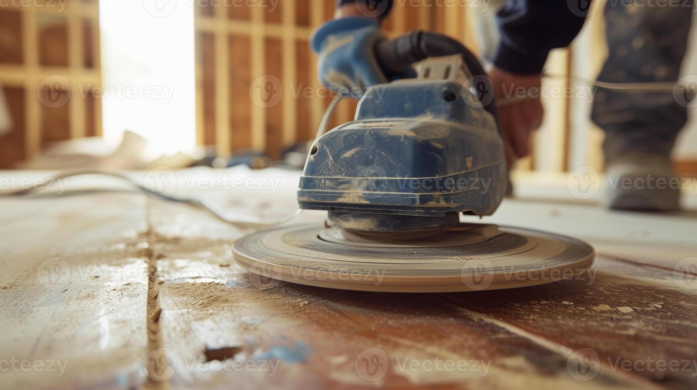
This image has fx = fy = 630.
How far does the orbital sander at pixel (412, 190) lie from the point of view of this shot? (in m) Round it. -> Close to 0.53 m.
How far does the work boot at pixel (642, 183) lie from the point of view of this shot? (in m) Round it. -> Close to 1.04 m.
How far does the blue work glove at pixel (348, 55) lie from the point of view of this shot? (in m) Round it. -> Close to 0.68 m.
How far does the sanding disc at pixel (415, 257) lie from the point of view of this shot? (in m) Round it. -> Close to 0.53 m.
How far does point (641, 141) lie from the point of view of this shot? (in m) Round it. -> Close to 1.08 m.
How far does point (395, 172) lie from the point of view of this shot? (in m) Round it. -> Close to 0.53 m.
